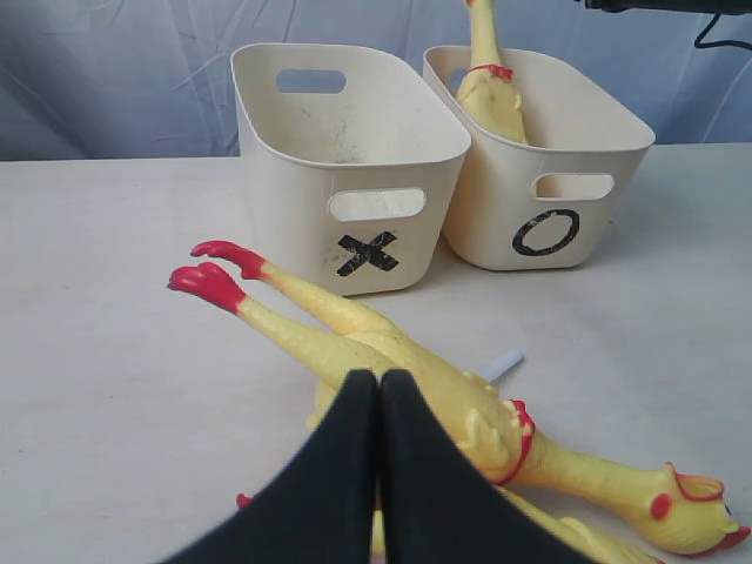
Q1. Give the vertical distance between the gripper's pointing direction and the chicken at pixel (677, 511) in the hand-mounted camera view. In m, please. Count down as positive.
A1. 0.189

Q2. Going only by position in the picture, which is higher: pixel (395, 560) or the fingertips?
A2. the fingertips

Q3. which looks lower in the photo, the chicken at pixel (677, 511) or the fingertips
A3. the chicken at pixel (677, 511)

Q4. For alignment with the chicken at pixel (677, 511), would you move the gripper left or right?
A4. right

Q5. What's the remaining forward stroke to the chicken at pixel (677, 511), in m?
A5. 0.167

